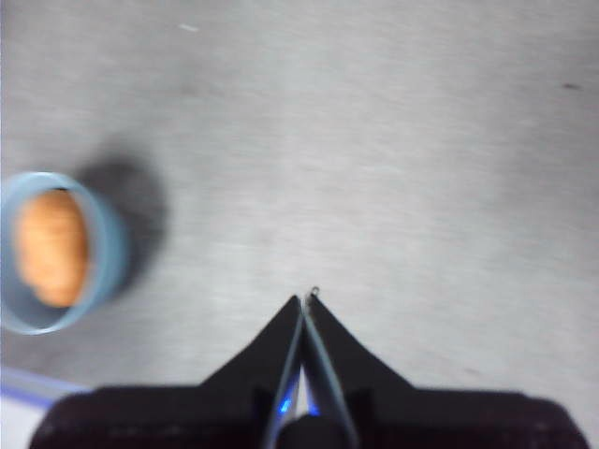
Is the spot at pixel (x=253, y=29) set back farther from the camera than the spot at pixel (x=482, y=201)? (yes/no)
yes
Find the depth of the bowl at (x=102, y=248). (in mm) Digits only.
304
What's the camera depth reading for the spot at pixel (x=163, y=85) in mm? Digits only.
355
